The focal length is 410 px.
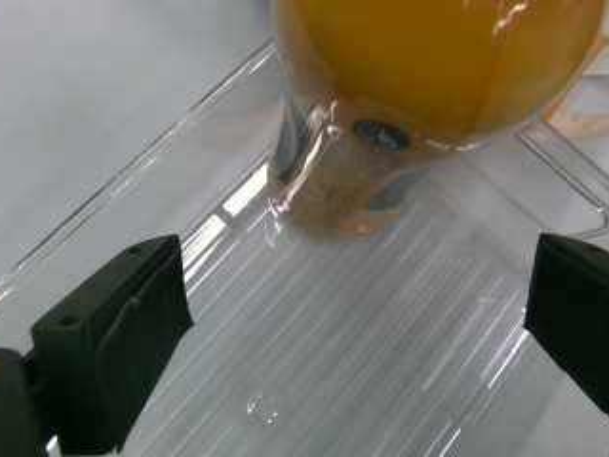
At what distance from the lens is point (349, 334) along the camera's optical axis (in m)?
0.181

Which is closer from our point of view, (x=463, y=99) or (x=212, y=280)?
(x=463, y=99)

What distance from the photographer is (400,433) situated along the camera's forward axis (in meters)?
0.175

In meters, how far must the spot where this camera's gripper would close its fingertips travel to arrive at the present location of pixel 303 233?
0.076

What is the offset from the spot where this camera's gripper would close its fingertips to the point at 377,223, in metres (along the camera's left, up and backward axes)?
(-0.021, 0.010, -0.079)

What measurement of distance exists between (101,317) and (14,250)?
141 mm

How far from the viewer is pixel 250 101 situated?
0.646 ft

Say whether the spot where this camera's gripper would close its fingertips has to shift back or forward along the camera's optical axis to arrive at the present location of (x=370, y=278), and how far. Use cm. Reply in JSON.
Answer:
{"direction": "forward", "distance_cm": 7.4}

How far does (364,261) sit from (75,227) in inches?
4.98

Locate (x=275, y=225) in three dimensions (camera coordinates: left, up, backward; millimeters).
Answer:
(13, 1, -187)

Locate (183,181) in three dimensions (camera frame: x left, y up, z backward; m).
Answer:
(0.054, 0.021, -0.187)

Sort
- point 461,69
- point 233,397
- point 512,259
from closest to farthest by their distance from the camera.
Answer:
point 461,69 → point 233,397 → point 512,259

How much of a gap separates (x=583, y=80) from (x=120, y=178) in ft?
0.794

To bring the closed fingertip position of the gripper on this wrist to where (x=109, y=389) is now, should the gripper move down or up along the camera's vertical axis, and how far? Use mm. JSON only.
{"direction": "down", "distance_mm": 18}

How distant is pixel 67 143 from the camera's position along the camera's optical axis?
185mm

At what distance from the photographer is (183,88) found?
19.5 cm

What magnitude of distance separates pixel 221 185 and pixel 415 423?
0.442 ft

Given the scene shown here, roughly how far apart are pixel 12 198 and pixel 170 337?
136 millimetres

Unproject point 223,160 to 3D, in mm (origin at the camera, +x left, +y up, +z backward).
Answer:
(37, 31, -190)

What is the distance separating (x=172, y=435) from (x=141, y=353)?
0.364ft

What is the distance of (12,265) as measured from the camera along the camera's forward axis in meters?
0.173

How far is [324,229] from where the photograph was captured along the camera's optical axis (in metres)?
0.184

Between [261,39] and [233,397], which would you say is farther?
[261,39]

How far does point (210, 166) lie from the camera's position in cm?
18.9

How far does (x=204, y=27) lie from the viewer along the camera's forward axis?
202 millimetres

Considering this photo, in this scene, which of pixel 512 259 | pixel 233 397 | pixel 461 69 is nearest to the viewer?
pixel 461 69
